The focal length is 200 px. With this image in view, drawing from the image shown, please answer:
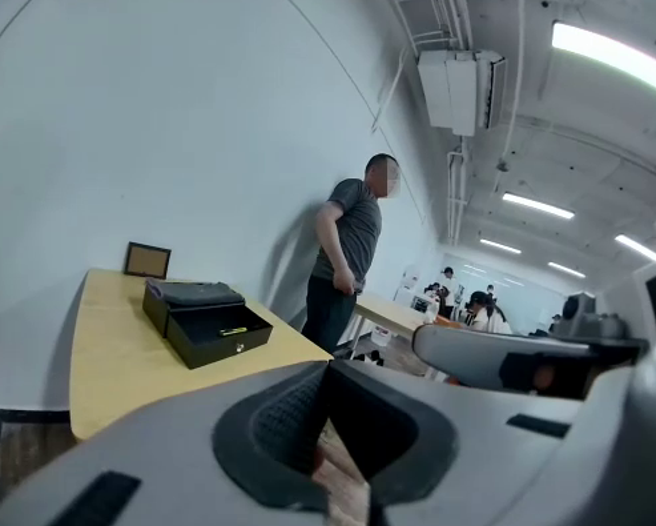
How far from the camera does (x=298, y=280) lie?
125.8 centimetres

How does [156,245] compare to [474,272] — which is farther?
[474,272]

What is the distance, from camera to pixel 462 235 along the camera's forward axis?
4821mm

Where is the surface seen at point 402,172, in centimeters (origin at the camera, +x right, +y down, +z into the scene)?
(83.2, -100.6, 204.6)

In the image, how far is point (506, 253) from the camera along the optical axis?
4.160 meters

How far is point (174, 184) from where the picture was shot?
1.877ft

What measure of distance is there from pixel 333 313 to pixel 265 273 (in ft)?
1.340

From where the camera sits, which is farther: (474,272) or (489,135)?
(474,272)

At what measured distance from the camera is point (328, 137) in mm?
1058

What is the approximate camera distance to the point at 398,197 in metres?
2.147

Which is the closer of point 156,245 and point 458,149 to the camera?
point 156,245

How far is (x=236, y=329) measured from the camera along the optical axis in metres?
0.524

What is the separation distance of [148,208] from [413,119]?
255.5cm

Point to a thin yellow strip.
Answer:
(232, 330)

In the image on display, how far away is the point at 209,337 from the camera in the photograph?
474 mm

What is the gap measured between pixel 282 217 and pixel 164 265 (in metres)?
0.589

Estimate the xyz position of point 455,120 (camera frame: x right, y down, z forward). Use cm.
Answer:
(136.5, -150.7, 165.2)

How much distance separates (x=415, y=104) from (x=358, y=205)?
6.495 ft
